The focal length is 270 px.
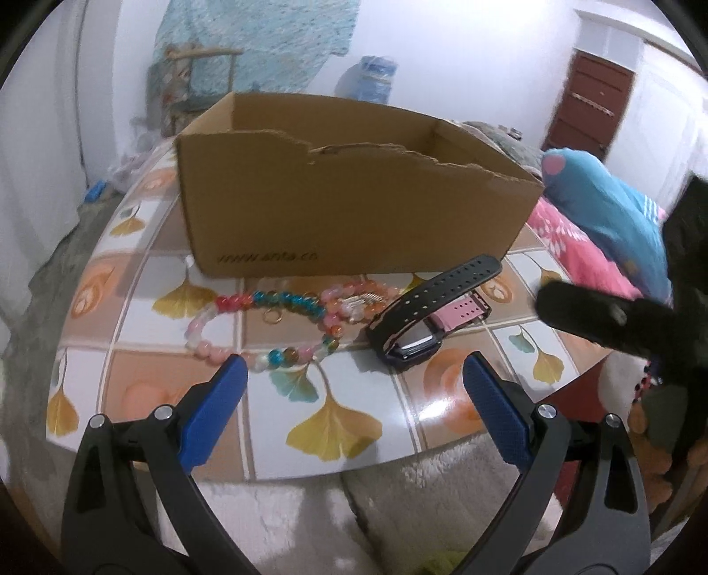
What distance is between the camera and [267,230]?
0.168 metres

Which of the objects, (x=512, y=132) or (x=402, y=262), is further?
(x=512, y=132)

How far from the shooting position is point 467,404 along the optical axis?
6.55 inches

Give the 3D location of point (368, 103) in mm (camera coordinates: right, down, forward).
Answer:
(18, -238, 305)

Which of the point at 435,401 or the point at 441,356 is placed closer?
the point at 435,401

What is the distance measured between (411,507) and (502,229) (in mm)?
235

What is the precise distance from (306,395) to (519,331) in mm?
190

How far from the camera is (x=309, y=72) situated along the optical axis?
55.95 inches

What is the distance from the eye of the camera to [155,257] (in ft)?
0.603

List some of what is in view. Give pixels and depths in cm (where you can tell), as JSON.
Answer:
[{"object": "pink blanket", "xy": [571, 243], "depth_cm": 36.8}, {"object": "leaf-patterned table", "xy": [336, 425], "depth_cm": 14.5}, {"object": "colourful bead necklace", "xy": [275, 318]}, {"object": "silver charm", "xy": [363, 301], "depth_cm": 20.2}, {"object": "open cardboard box", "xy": [354, 199], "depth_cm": 16.7}, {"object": "blue plush toy", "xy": [620, 212]}]

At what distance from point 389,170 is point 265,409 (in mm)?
160

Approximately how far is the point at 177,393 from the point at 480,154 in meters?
0.375

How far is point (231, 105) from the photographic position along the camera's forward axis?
0.250 meters

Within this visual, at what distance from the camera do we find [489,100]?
1.840m

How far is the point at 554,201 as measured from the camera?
0.520m

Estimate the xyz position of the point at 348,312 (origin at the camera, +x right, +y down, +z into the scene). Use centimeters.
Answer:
(-0.5, 2.1, 19.2)

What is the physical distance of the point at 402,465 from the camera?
0.408 feet
